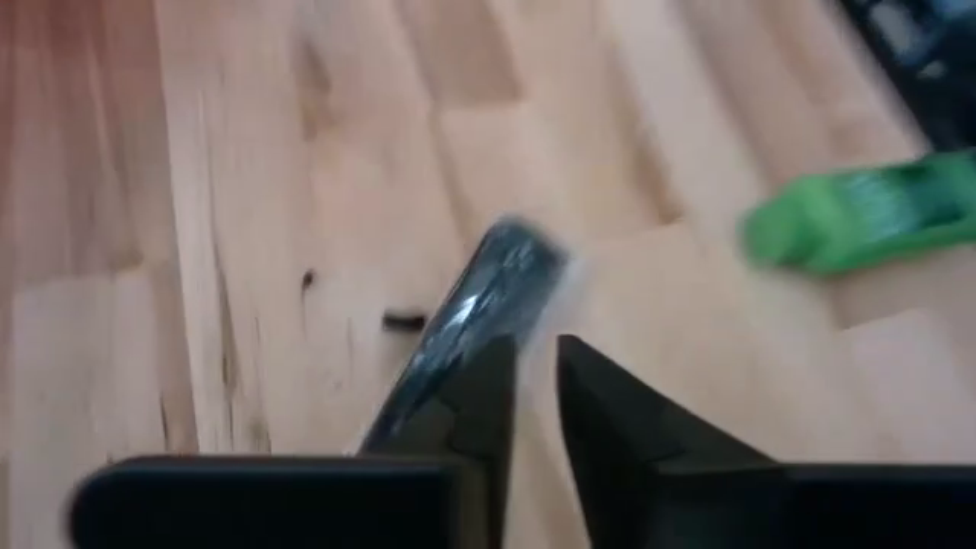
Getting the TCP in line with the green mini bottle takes 114 millimeters to the right and 17 millimeters up.
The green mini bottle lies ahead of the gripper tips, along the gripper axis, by 70 millimeters.
